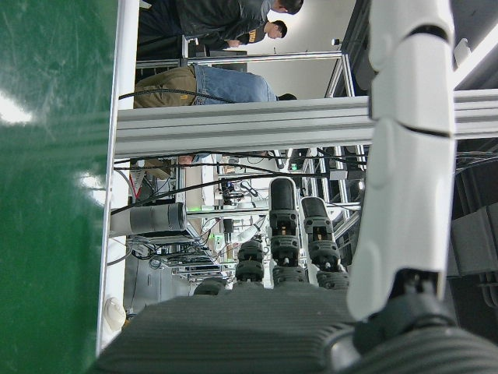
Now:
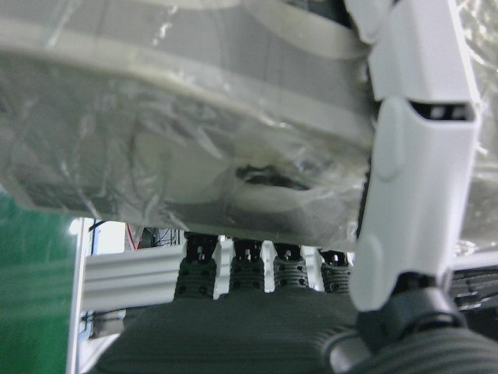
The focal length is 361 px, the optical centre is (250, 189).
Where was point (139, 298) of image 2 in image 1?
[161, 146]
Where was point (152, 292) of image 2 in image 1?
[173, 142]
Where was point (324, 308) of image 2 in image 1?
on the gripper
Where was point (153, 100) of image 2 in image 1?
out of view
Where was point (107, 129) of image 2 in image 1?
out of view
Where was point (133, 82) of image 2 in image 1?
out of view
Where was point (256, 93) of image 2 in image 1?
out of view
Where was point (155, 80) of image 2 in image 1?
out of view
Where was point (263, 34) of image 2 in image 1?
out of view
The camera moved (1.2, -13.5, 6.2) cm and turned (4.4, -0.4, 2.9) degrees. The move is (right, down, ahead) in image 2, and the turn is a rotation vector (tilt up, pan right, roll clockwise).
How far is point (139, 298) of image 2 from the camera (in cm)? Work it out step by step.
In image 1: (161, 146)
Lens distortion: small
Without the rotation = (161, 146) rotated by (-4.4, 0.4, -2.9) degrees = (163, 178)
Disparity in y = 178 - 298 = -120 px
Pixels from centre = 178 - 189 = -11 px
Depth = (focal length · move down - pixels from centre · move ahead) / disparity = (361 · (-13.5) - (-11) · 6.2) / (-120) = (-4873.5 - (-68.2)) / (-120) = -4805.3 / (-120) = 40.0 cm
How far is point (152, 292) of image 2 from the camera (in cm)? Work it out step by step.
In image 1: (173, 142)
Lens distortion: small
Without the rotation = (173, 142) rotated by (-4.4, 0.4, -2.9) degrees = (175, 174)
Disparity in y = 174 - 292 = -118 px
Pixels from centre = 174 - 189 = -15 px
Depth = (focal length · move down - pixels from centre · move ahead) / disparity = (361 · (-13.5) - (-15) · 6.2) / (-118) = (-4873.5 - (-93)) / (-118) = -4780.5 / (-118) = 40.5 cm
